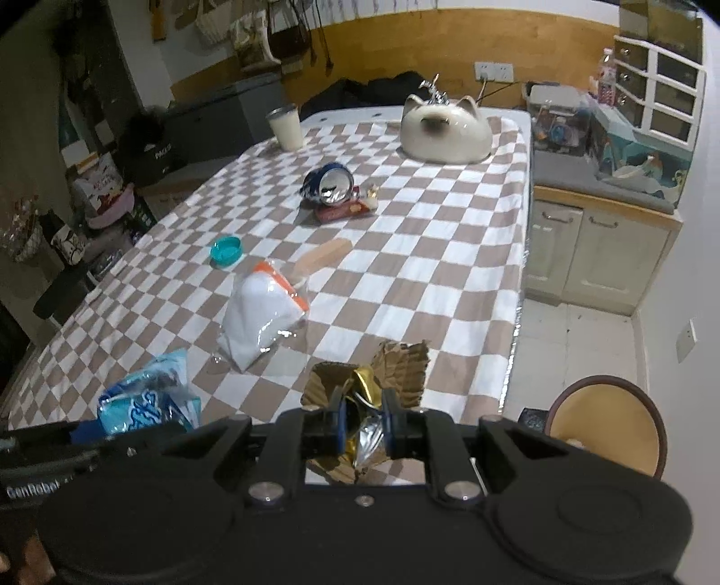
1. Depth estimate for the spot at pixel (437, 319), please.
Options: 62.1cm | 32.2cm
32.2cm
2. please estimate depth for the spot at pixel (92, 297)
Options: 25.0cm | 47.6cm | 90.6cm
47.6cm
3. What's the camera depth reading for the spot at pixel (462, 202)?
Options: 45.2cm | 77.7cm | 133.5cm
45.2cm
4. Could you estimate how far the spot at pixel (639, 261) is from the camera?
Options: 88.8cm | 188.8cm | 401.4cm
88.8cm
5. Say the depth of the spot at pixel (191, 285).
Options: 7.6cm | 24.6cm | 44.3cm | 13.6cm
44.3cm
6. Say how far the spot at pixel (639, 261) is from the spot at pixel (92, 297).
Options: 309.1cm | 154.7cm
154.7cm
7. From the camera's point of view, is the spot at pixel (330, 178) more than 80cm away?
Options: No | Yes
No
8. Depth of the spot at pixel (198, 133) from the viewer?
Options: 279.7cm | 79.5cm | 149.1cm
149.1cm
